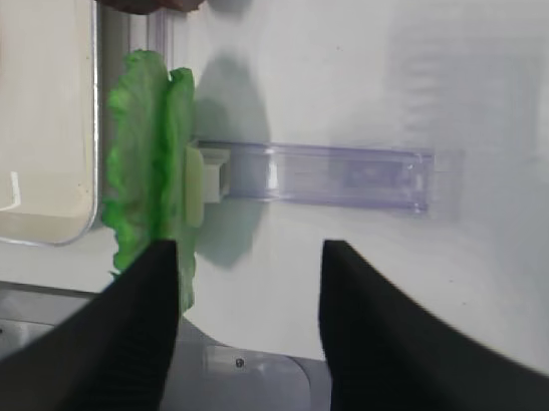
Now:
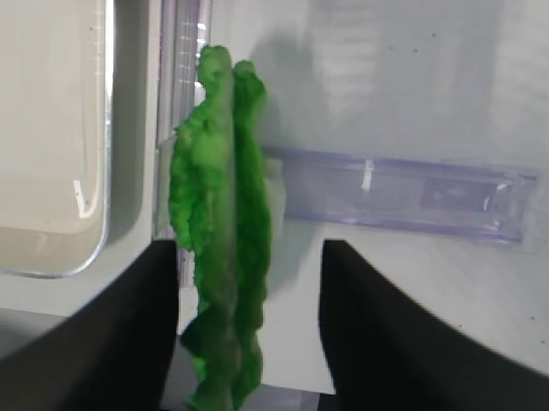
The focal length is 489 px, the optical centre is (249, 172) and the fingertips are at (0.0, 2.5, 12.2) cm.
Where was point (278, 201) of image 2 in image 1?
[211, 179]
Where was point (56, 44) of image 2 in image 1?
[63, 71]
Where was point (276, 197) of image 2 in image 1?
[209, 176]
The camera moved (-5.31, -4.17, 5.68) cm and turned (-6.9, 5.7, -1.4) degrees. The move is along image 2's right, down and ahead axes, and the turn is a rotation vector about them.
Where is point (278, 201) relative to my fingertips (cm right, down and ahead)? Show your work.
Same point in image 1: (211, 179)
Lens distortion: small
Corrected for the turn = (211, 179) rotated by (6.9, -5.7, 1.4) degrees = (162, 118)
Disparity in x = 162 − 278 = -116 px
Pixels from centre = 162 − 249 = -87 px
Depth = (focal length × move right − pixels from centre × move ahead) / disparity = (489 × (-5.31) − (-87) × 5.68) / (-116) = (-2596.59 − (-494.16)) / (-116) = -2102.43 / (-116) = 18.1 cm
Right of the camera = (x − centre x) × depth / focal length = (278 − 249) × 18.1 / 489 = 1.1 cm
Down from the camera = (y − centre y) × depth / focal length = (201 − 172) × 18.1 / 489 = 1.1 cm
Offset = (right, down, depth) − fingertips = (1.1, 1.1, 18.1) − (0.0, 2.5, 12.2) = (1.1, -1.4, 5.9) cm
Would closing now pinch that exact spot? no
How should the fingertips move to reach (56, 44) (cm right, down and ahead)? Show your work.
Same point in image 1: (63, 71)
Lens distortion: small
Corrected for the turn = (63, 71) rotated by (6.9, -5.7, 1.4) degrees = (1, -4)
Disparity in x = 1 − 56 = -55 px
Pixels from centre = 1 − 249 = -248 px
Depth = (focal length × move right − pixels from centre × move ahead) / disparity = (489 × (-5.31) − (-248) × 5.68) / (-55) = (-2596.59 − (-1408.64)) / (-55) = -1187.95 / (-55) = 21.6 cm
Right of the camera = (x − centre x) × depth / focal length = (56 − 249) × 21.6 / 489 = -8.5 cm
Down from the camera = (y − centre y) × depth / focal length = (44 − 172) × 21.6 / 489 = -5.7 cm
Offset = (right, down, depth) − fingertips = (-8.5, -5.7, 21.6) − (0.0, 2.5, 12.2) = (-8.5, -8.2, 9.4) cm
Would closing now pinch that exact spot? no
